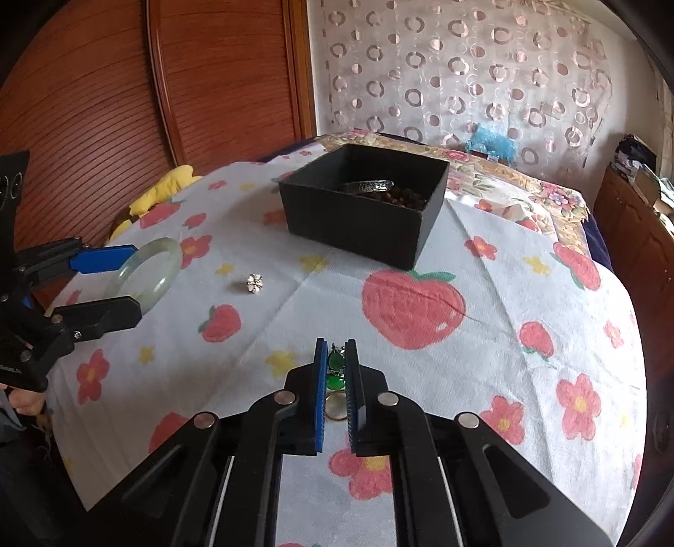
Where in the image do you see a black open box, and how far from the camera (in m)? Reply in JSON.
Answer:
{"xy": [365, 206], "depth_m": 0.183}

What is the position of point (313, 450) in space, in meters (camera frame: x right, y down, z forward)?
(-0.007, 0.051, 0.067)

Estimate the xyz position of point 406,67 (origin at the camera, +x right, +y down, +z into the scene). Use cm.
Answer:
(52.0, -158.8, 135.4)

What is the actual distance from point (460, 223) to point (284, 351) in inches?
8.52

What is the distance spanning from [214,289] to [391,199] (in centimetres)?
18.5

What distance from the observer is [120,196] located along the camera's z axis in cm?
59.7

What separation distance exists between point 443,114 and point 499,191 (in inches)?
42.74

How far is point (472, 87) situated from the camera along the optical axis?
124.1cm

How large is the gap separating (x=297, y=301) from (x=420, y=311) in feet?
0.295

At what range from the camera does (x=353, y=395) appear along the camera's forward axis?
0.084 meters

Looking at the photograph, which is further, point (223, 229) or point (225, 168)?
point (225, 168)

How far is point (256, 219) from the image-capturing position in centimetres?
27.5

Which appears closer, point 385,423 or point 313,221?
point 385,423

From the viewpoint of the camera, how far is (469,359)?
0.484 ft

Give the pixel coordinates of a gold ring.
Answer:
(336, 381)

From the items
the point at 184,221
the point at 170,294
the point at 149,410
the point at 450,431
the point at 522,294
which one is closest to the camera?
the point at 450,431

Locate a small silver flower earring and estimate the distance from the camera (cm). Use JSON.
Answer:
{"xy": [254, 283], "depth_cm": 19.4}

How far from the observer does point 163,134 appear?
639 mm

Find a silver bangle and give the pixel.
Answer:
(369, 186)

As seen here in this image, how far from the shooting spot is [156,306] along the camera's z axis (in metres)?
0.194

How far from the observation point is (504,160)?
1.366m
